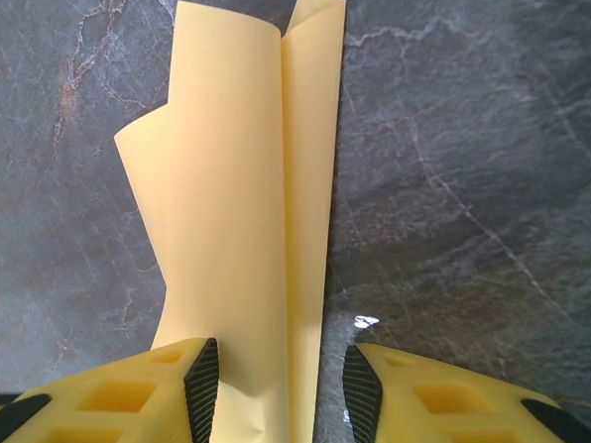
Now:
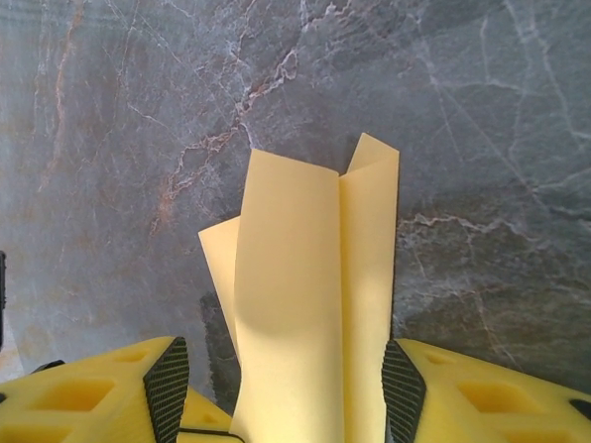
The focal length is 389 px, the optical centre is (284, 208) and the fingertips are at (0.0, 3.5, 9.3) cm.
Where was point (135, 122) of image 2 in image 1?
out of view
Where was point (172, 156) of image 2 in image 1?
[69, 31]
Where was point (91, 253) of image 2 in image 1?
out of view
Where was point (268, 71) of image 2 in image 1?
out of view
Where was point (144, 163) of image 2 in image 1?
[38, 49]
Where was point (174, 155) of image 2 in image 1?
[71, 29]
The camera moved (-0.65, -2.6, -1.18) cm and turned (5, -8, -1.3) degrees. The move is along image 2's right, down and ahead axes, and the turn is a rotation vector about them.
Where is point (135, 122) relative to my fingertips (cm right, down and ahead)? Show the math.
Same point in image 1: out of view, so can't triangulate
Depth: about 15.8 cm
Right of the camera = (x - centre x) * depth / focal length = (135 - 284) * 15.8 / 389 = -6.1 cm
Down from the camera = (y - centre y) * depth / focal length = (122 - 208) * 15.8 / 389 = -3.5 cm
Offset = (right, down, depth) - fingertips = (-6.1, -3.5, 15.8) - (0.0, 3.5, 9.3) = (-6.1, -7.0, 6.5) cm
Would the fingertips close on that exact spot? no
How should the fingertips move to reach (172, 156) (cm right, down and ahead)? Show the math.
Same point in image 1: (69, 31)
Lens distortion: small
With the camera's turn undone = (69, 31) rotated by (-5, 8, 1.3) degrees = (144, 76)
Parallax in y = 76 - 156 = -80 px
Pixels from centre = 76 - 208 = -132 px
Depth = (focal length * move down - pixels from centre * move ahead) / parallax = (389 * (-2.6) - (-132) * (-1.18)) / (-80) = (-1011.4 - 155.76) / (-80) = -1167.16 / (-80) = 14.6 cm
Right of the camera = (x - centre x) * depth / focal length = (172 - 284) * 14.6 / 389 = -4.2 cm
Down from the camera = (y - centre y) * depth / focal length = (156 - 208) * 14.6 / 389 = -2.0 cm
Offset = (right, down, depth) - fingertips = (-4.2, -2.0, 14.6) - (0.0, 3.5, 9.3) = (-4.2, -5.5, 5.3) cm
Would the fingertips close on that exact spot? no
